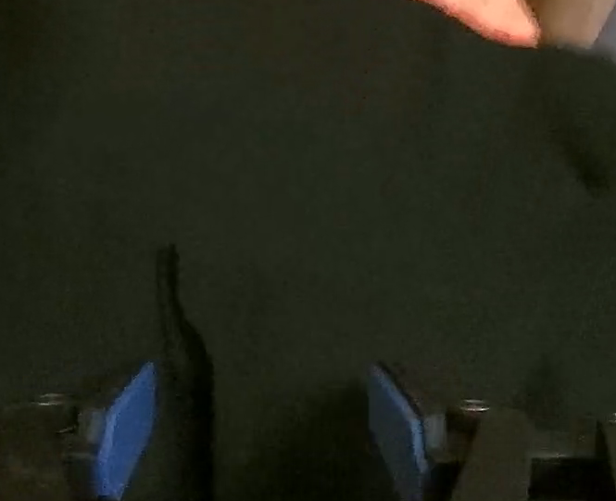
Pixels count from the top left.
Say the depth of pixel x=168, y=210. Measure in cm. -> 20.1 centimetres
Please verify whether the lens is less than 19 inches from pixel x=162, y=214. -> yes
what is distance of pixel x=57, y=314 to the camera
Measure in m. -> 0.170 metres
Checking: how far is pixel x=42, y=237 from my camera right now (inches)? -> 7.1 inches
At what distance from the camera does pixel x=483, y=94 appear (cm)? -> 27.3 centimetres
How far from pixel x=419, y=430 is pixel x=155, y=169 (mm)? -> 132 millimetres
